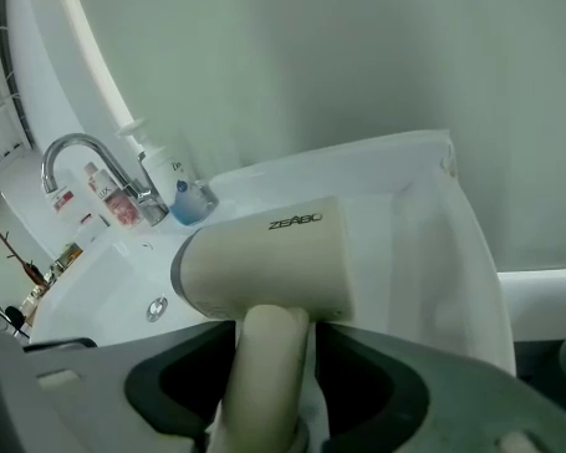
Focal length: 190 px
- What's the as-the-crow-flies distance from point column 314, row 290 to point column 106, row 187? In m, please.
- ~0.580 metres
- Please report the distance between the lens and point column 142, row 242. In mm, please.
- ~368 millimetres
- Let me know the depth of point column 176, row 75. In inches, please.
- ~12.8 inches
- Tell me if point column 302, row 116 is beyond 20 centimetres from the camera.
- Yes
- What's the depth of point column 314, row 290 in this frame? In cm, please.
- ~7.7 centimetres
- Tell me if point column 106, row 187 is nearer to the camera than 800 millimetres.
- Yes
